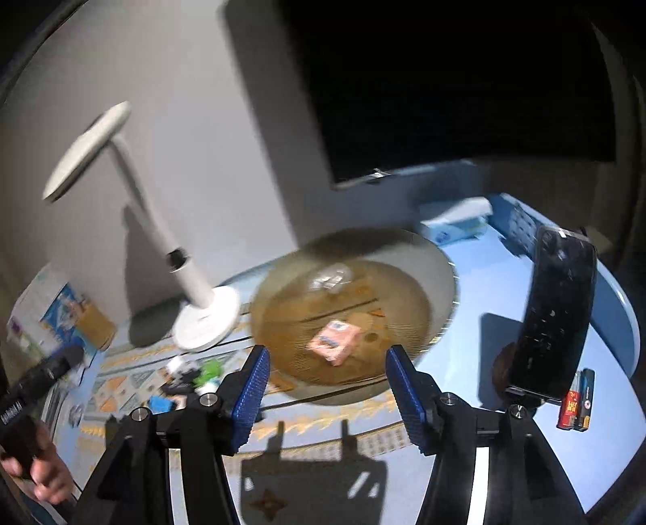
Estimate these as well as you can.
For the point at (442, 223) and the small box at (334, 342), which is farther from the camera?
the point at (442, 223)
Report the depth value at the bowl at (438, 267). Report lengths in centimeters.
approx. 30.4 cm
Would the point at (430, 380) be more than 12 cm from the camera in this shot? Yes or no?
no
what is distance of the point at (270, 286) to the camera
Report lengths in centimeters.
approx. 36.7 cm
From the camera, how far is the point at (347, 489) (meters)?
approx. 0.186 m
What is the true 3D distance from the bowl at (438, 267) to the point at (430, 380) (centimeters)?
approx. 25.3 cm
